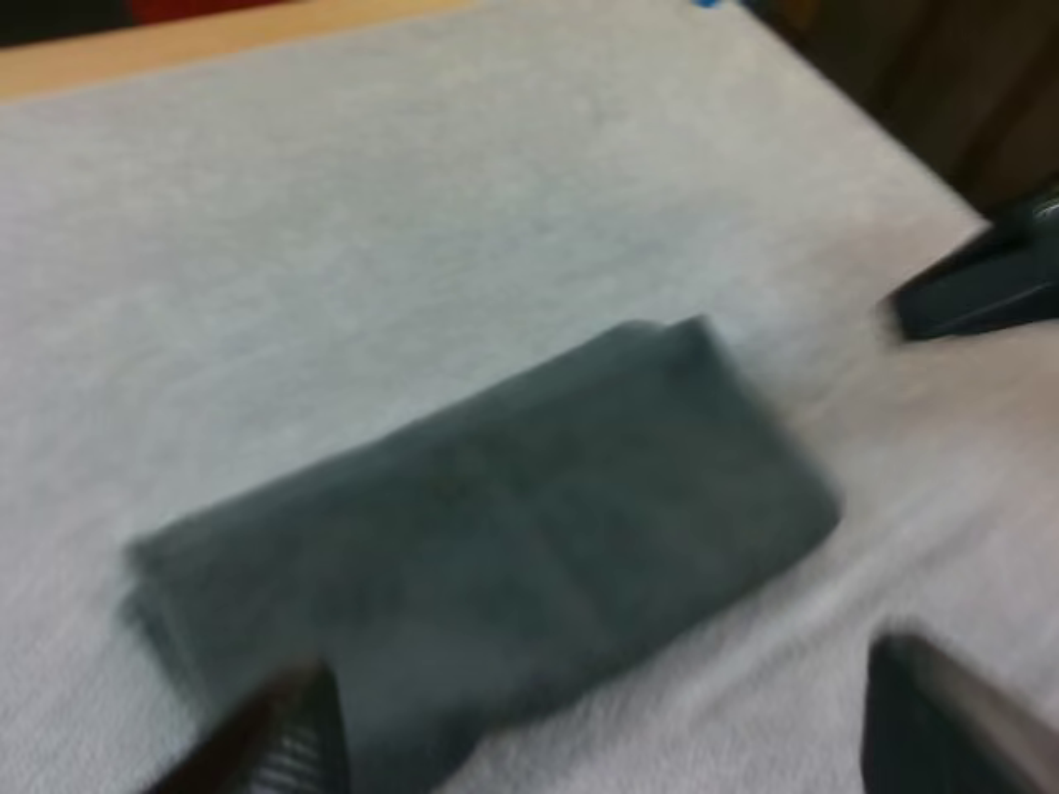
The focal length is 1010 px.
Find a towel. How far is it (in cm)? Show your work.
Location: (498, 548)
Edge pixels: (203, 700), (790, 441)
Apparent size = √((790 − 203)² + (700 − 441)²) = 642 px
True size ≈ 27.8 cm
Depth = focal length × true size ÷ apparent size = 1010 × 27.8 ÷ 642 = 43.7 cm
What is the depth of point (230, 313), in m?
0.45
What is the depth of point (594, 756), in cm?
36.9
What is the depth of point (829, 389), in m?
0.50
